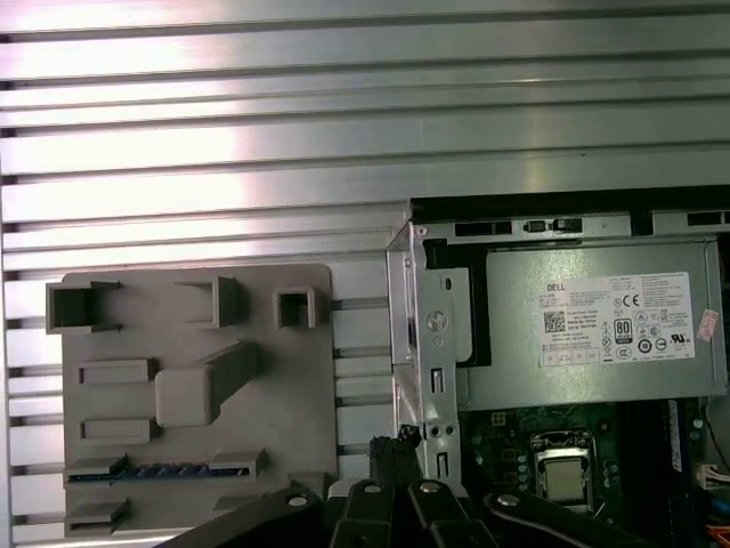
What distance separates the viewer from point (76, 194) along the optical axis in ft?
1.227

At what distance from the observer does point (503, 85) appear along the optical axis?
384mm

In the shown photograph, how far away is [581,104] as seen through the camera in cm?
38.5

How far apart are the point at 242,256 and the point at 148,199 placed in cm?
9.2

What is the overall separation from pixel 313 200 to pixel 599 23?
29.2 centimetres

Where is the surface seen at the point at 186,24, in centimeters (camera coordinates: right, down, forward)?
(-15.0, -21.7, 38.0)

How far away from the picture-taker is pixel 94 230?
373 millimetres

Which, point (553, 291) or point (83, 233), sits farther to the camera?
point (83, 233)

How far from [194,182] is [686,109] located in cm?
42.5

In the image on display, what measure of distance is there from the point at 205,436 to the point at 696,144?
48.1 centimetres

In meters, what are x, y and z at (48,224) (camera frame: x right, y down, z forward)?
(-0.264, -0.047, 0.375)

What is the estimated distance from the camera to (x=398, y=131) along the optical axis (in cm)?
38.0

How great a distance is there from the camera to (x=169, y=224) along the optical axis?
374mm

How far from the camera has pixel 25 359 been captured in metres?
0.369

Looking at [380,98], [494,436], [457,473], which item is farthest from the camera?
[380,98]

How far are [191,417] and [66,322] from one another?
0.593ft

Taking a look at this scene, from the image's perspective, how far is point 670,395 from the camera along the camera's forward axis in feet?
0.720

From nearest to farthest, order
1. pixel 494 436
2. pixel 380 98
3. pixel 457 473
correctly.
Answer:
pixel 457 473 → pixel 494 436 → pixel 380 98

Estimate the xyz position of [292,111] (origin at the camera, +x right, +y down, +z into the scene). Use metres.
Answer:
(-0.059, -0.142, 0.379)

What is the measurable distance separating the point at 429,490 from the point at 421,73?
0.354 metres

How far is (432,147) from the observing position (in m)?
0.380

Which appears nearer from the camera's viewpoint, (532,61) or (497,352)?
(497,352)

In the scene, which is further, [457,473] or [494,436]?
[494,436]
